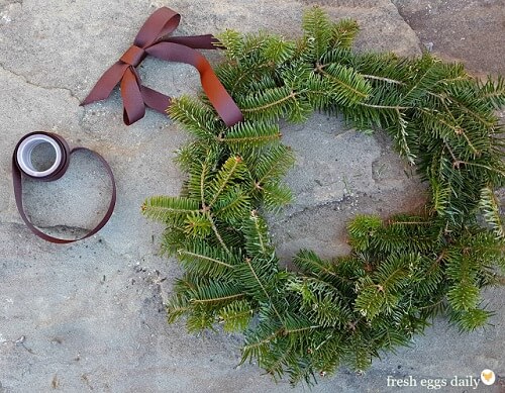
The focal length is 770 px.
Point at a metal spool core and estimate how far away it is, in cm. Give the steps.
Location: (29, 151)
Edge pixels: (17, 162), (60, 146)
Size in the image = √((60 − 17)² + (162 − 146)²) = 46 px
Actual size ≈ 4.8 cm
Distance from the camera = focal length × actual size ÷ size in the image = 770 × 4.8 ÷ 46 = 80.3 cm
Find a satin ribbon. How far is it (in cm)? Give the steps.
Location: (170, 54)
Edge pixels: (107, 70), (214, 74)
Size in the image = √((214 − 107)² + (74 − 70)²) = 107 px
Actual size ≈ 11.5 cm
Distance from the camera = focal length × actual size ÷ size in the image = 770 × 11.5 ÷ 107 = 82.8 cm
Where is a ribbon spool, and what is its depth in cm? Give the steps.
Location: (51, 175)
Edge pixels: (20, 139), (97, 231)
Size in the image = √((97 − 20)² + (231 − 139)²) = 120 px
Actual size ≈ 12.6 cm
Distance from the camera = focal length × actual size ÷ size in the image = 770 × 12.6 ÷ 120 = 80.8 cm
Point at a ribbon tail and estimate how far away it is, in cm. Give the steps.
Location: (205, 78)
Edge pixels: (166, 42), (242, 119)
Size in the image = √((242 − 166)² + (119 − 42)²) = 108 px
Actual size ≈ 11.2 cm
Distance from the camera = focal length × actual size ÷ size in the image = 770 × 11.2 ÷ 108 = 79.9 cm
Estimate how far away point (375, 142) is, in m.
0.839
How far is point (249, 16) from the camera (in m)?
0.856
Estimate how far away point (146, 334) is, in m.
0.855
